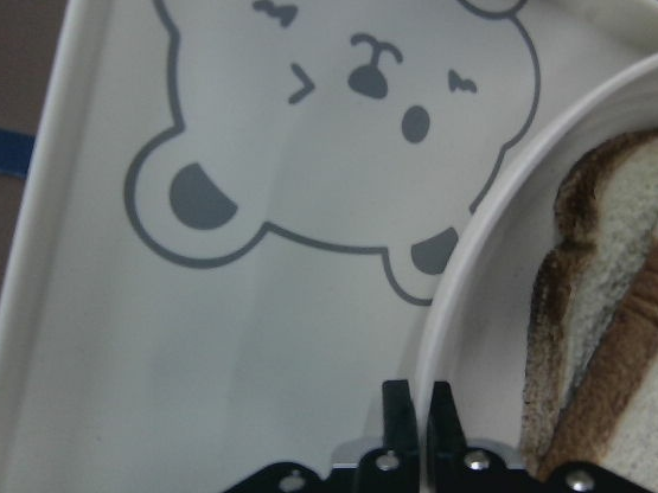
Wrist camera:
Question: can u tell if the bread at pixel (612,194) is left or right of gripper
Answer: Right.

